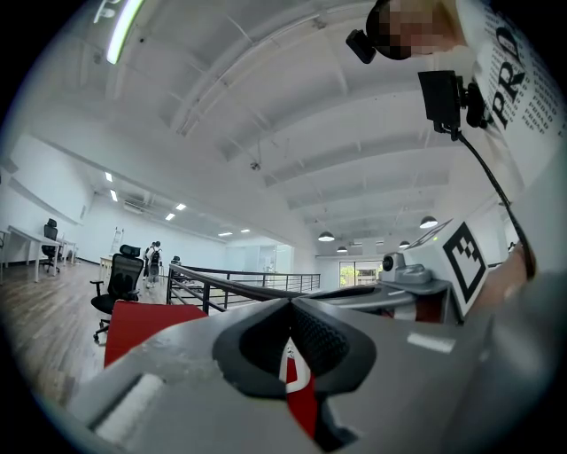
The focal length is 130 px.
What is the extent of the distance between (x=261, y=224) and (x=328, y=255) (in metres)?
3.445

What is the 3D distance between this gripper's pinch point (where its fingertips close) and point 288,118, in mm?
2697

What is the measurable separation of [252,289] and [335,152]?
124.34 inches

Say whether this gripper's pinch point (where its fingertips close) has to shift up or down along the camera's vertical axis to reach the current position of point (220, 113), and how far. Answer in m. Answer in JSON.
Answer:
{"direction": "up", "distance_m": 2.073}

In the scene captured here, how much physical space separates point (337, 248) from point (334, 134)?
4688mm

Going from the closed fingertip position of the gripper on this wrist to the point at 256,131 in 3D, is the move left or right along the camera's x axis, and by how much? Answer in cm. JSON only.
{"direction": "left", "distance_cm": 56.6}

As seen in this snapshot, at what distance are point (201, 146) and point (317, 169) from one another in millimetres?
2619

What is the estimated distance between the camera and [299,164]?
3129 mm

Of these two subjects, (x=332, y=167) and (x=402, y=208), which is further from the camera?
(x=402, y=208)

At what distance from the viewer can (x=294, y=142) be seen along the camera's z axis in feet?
8.161

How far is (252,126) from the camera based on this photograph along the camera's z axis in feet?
6.713

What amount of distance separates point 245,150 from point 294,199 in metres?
2.890

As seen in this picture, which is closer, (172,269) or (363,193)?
(172,269)

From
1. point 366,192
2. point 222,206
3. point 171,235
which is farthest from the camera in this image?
point 171,235

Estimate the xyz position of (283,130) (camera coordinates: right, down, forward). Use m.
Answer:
(-0.054, -1.829, 2.098)

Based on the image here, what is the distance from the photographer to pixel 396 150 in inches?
83.25

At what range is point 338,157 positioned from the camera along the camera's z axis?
273.9 centimetres

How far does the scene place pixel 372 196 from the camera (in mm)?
3642

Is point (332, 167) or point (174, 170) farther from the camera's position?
point (332, 167)

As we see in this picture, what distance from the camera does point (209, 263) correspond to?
564.8cm

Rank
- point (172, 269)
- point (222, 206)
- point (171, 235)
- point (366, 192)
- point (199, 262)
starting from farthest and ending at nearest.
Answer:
1. point (199, 262)
2. point (171, 235)
3. point (366, 192)
4. point (222, 206)
5. point (172, 269)

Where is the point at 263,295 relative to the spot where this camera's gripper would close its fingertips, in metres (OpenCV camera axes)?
(-0.127, 0.287, 0.555)

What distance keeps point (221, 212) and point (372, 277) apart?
6.162m

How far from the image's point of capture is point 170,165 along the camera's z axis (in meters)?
1.758

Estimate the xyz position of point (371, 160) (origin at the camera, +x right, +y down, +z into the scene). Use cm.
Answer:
(202.7, -169.6, 264.2)

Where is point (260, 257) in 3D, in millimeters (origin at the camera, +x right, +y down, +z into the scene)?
(-1063, 1071, 5372)

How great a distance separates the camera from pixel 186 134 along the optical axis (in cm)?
184.7
